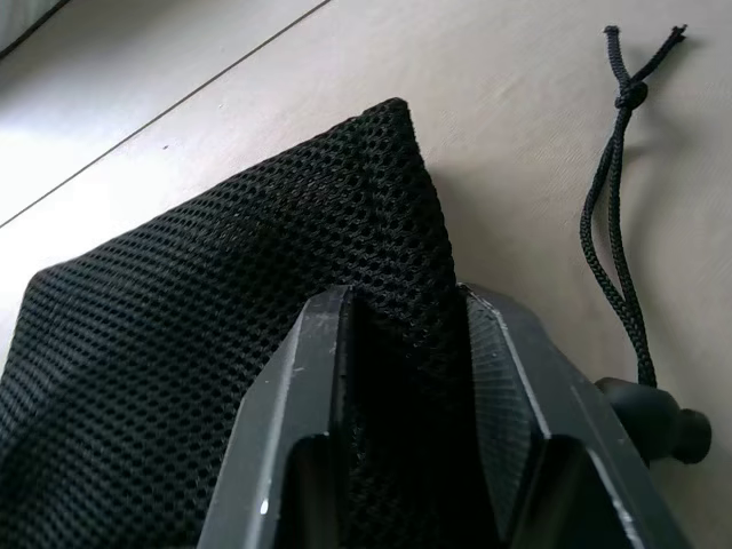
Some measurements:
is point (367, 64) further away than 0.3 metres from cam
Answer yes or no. No.
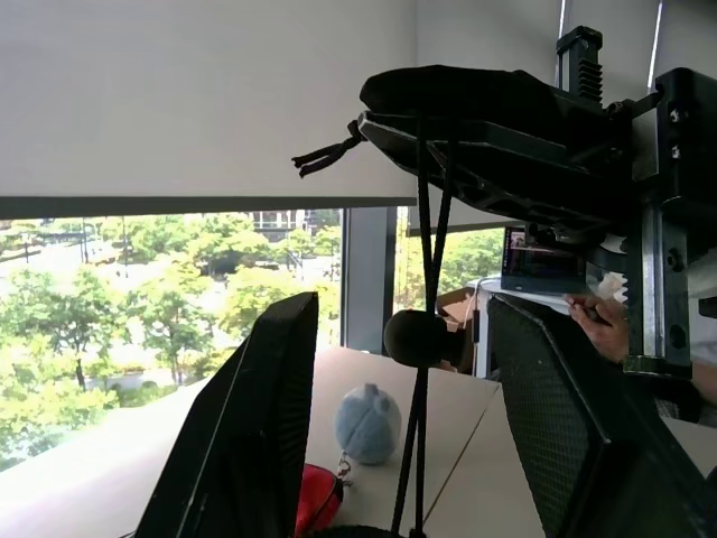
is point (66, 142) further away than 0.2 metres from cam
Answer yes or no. Yes.
